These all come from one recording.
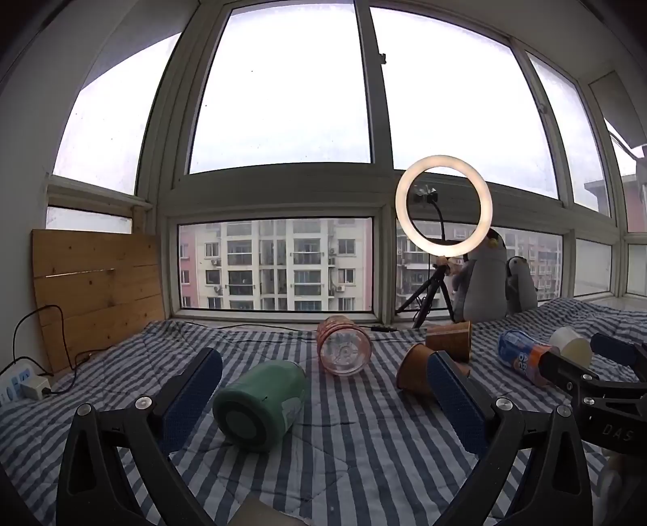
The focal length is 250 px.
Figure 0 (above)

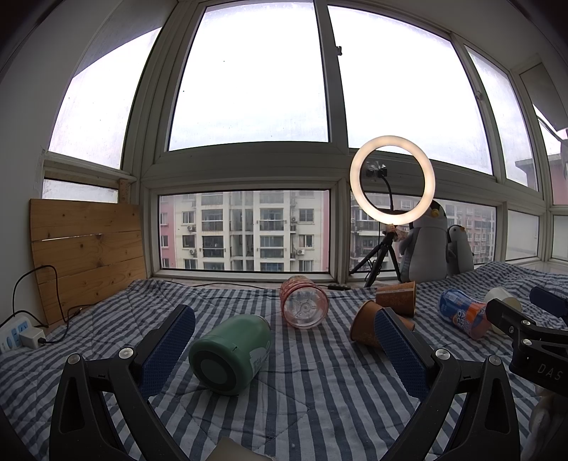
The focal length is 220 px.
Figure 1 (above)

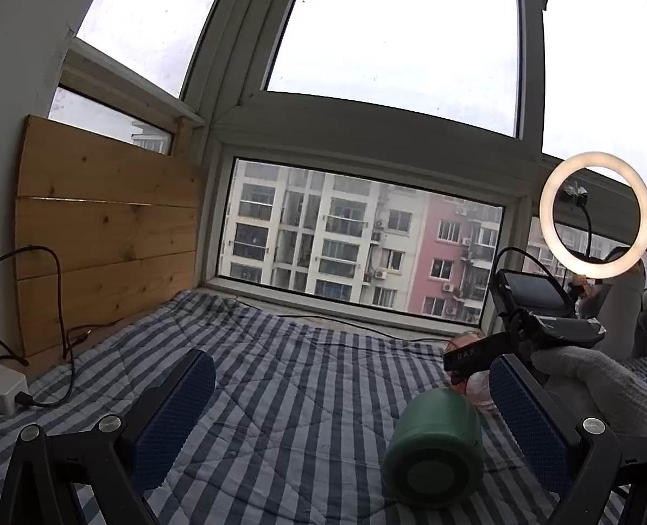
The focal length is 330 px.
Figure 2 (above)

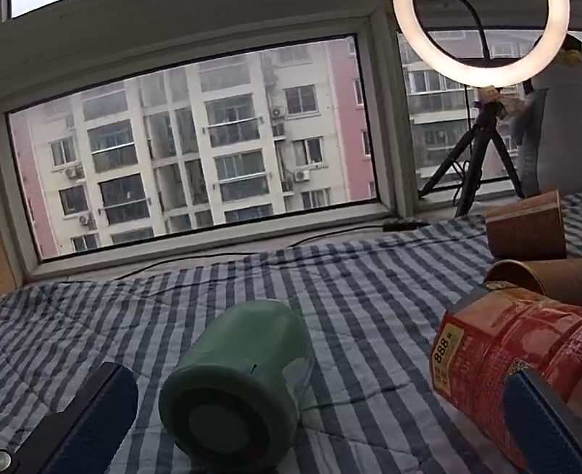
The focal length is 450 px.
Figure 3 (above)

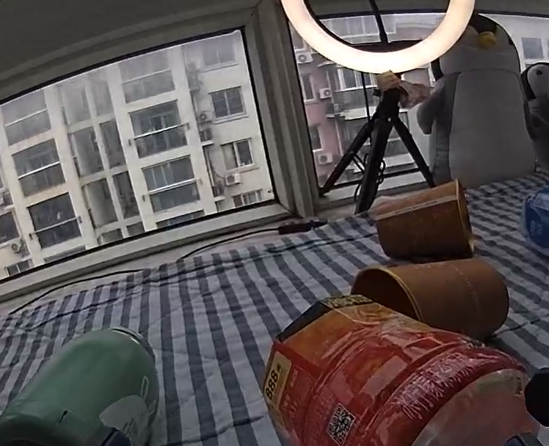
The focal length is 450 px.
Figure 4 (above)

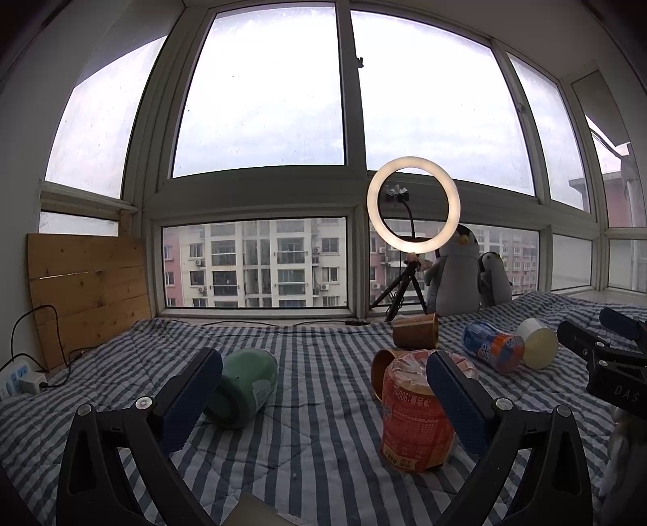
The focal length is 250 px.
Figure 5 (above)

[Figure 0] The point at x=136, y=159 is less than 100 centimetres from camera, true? Yes.
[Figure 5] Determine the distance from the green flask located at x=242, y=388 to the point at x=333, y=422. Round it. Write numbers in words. Eleven centimetres.
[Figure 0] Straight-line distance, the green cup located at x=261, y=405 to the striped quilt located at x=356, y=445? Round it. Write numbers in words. Eleven centimetres.
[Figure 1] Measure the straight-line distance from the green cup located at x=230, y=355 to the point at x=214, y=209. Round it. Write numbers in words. Sixty-one centimetres.
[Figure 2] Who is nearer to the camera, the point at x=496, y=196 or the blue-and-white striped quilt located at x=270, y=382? The blue-and-white striped quilt located at x=270, y=382.
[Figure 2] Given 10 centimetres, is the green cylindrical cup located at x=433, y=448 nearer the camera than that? No.
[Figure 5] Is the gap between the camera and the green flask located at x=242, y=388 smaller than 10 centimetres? No.
